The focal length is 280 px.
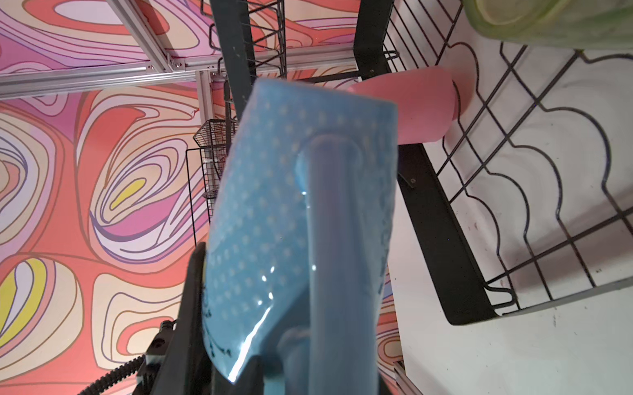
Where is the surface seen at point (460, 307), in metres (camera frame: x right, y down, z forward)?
(0.142, 0.103, 0.274)

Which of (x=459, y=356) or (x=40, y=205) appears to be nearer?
(x=459, y=356)

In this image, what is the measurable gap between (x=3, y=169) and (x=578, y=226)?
1.006 meters

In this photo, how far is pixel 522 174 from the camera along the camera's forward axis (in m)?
0.233

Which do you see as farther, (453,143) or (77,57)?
(77,57)

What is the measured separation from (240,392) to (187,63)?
0.747 metres

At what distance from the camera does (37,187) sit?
0.613 meters

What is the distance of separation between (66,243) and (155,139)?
301mm

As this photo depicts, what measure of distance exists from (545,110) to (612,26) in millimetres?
94

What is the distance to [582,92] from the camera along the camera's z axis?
18.4 cm

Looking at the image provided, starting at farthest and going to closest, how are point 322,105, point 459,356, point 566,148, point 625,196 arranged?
point 459,356 > point 566,148 > point 625,196 > point 322,105

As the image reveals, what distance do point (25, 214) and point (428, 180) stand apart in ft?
2.800

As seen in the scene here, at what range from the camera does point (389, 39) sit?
1.429 feet

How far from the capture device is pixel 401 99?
294 millimetres

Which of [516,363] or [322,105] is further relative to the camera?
[516,363]

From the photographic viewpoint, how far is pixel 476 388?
0.355 meters

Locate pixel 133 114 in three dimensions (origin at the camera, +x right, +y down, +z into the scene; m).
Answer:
(-0.448, -0.190, 0.661)

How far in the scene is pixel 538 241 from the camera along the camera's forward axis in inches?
8.94

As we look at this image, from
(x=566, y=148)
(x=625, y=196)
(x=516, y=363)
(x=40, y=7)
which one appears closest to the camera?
(x=625, y=196)

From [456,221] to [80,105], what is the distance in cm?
83.7

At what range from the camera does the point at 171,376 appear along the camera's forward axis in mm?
110

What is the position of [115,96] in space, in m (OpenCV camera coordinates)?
(-0.495, -0.232, 0.662)

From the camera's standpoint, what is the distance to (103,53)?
60.8 centimetres
